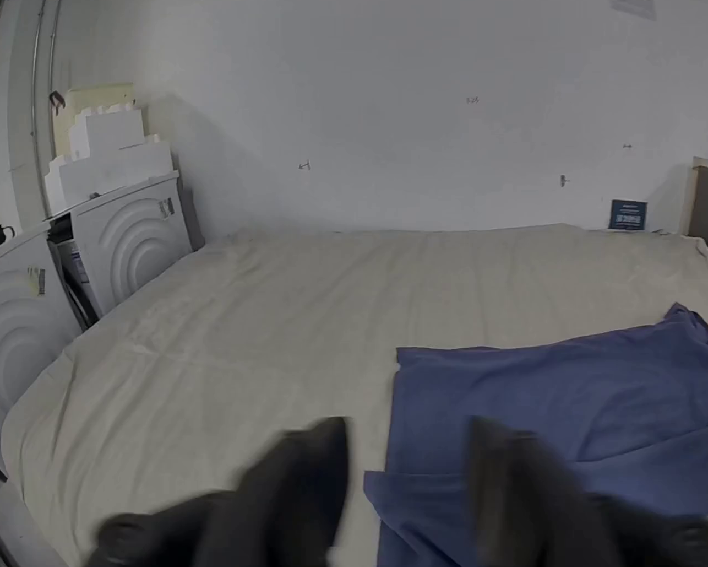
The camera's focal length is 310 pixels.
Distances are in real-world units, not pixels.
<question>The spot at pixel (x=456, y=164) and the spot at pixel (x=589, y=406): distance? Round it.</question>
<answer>Around 0.92 meters, point to point.</answer>
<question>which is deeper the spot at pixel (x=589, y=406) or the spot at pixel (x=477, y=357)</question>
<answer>The spot at pixel (x=477, y=357), by depth.</answer>
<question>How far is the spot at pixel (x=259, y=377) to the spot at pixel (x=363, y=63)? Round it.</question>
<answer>Roughly 1.05 meters.</answer>
